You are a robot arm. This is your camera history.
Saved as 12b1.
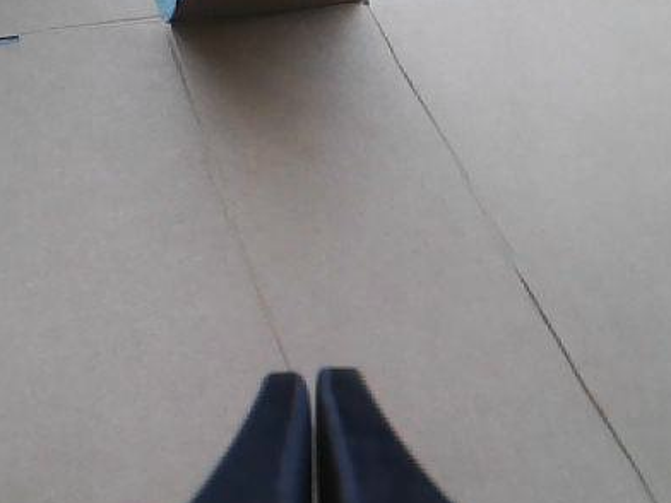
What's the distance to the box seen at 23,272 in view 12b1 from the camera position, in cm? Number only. 32.3
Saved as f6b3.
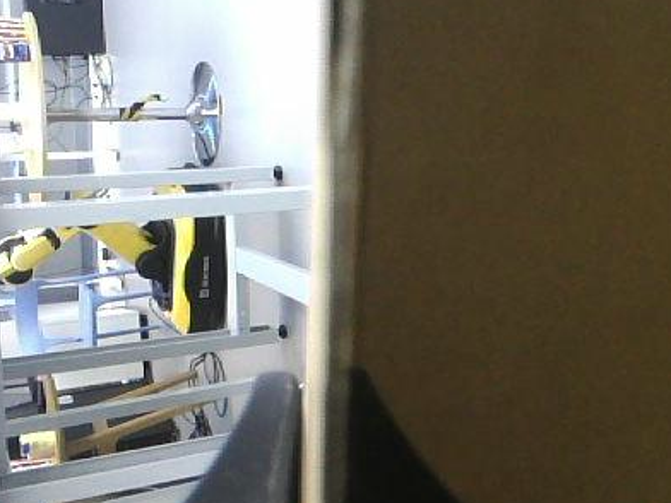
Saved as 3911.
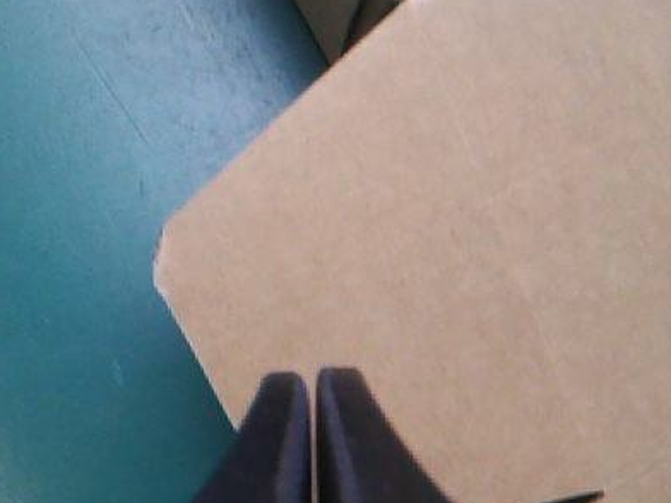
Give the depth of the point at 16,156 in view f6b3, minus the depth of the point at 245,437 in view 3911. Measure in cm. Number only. 488.3
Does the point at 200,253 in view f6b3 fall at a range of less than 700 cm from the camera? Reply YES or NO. YES
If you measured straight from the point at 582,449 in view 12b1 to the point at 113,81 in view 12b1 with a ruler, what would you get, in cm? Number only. 26.5
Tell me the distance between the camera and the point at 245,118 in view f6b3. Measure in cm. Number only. 318.0
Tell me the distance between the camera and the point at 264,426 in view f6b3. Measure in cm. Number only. 9.9
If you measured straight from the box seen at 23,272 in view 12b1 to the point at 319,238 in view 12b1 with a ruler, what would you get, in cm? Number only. 11.8
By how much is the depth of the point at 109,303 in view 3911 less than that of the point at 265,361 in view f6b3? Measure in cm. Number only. 310.2
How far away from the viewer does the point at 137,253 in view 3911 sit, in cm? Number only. 31.6
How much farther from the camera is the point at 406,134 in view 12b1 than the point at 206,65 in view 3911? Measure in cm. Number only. 7.9
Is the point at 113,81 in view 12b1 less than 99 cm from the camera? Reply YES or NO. YES
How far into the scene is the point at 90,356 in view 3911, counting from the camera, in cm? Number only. 31.0
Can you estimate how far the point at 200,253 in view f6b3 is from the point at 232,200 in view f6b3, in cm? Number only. 142.4
